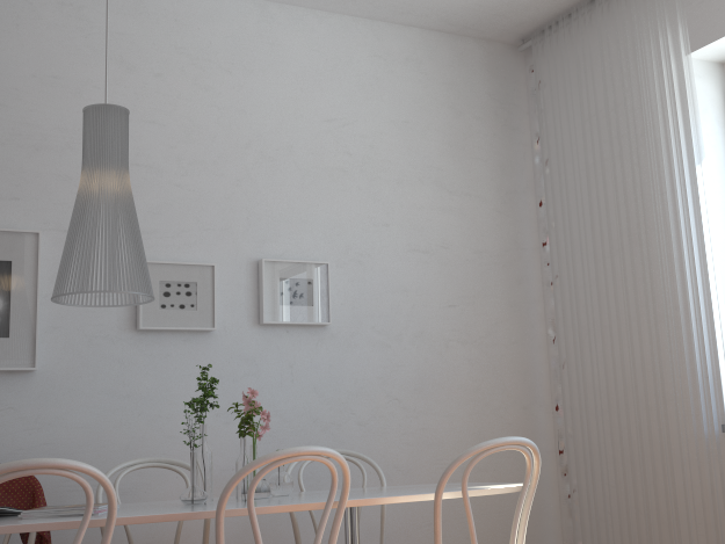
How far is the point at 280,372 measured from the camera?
4.33 m

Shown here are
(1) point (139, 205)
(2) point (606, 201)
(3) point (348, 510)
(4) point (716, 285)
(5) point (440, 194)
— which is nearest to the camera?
(3) point (348, 510)

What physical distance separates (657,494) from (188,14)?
9.20 ft

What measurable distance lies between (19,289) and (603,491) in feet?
8.32

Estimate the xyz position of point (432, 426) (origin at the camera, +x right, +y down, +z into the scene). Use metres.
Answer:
(0.31, 0.69, 4.61)

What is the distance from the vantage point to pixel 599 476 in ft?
14.8

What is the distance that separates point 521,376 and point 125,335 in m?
1.88

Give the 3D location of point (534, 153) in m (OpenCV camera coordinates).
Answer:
(0.86, -0.60, 5.12)

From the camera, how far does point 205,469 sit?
316 cm

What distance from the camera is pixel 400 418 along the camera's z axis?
4.55 meters

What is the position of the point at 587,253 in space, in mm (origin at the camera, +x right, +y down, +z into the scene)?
(1013, -83, 4588)

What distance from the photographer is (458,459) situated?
9.38 feet

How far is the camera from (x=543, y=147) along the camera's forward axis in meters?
4.91

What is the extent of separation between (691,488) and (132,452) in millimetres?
2158

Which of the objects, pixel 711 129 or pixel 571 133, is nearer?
pixel 711 129

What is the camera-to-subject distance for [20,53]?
407cm

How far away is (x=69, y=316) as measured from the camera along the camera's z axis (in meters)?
3.99

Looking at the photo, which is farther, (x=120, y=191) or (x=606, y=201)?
(x=606, y=201)

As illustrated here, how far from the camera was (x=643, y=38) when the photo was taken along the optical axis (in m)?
4.30

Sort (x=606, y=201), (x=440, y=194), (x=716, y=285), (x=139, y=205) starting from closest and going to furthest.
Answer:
(x=716, y=285), (x=139, y=205), (x=606, y=201), (x=440, y=194)

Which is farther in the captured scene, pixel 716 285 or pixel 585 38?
pixel 585 38

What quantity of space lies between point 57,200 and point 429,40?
197cm

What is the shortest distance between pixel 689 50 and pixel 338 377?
1998mm
